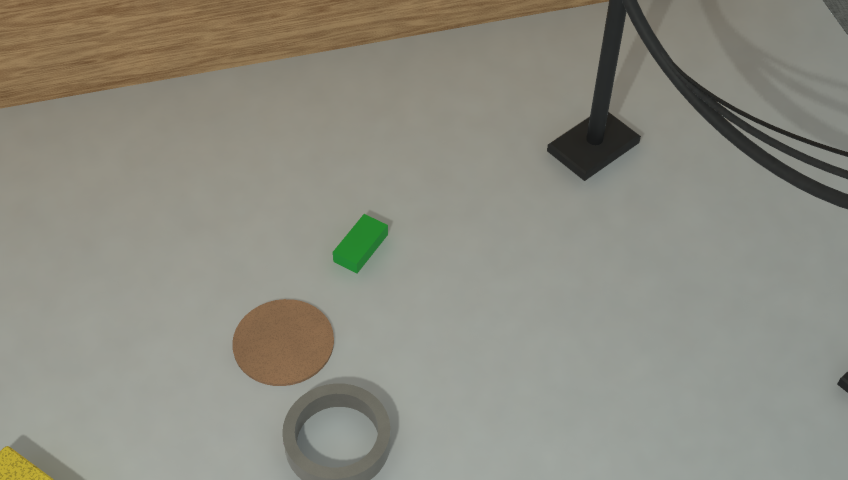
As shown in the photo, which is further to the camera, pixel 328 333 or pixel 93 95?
pixel 93 95

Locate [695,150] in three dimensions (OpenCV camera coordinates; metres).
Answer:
(0.305, -0.100, 1.323)

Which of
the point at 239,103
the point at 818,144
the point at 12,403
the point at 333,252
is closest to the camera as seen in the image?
the point at 818,144

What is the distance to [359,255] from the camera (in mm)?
1207

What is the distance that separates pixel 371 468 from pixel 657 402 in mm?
282

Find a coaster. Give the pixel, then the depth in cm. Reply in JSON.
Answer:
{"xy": [283, 342], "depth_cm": 115.6}

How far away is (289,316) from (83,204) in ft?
0.903

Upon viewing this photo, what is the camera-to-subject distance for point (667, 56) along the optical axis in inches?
45.05

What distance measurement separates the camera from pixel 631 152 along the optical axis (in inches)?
51.97

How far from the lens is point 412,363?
3.762ft

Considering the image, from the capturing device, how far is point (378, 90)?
4.522 ft

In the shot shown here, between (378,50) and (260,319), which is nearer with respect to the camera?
(260,319)

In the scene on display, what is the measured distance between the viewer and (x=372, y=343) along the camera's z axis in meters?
1.161

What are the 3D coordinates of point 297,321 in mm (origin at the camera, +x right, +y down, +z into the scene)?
(-126, 81, 1171)

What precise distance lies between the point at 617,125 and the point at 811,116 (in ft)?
0.758

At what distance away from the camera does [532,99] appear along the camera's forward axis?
137.1cm

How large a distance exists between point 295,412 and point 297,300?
0.465 ft

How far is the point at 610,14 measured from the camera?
1.162 metres
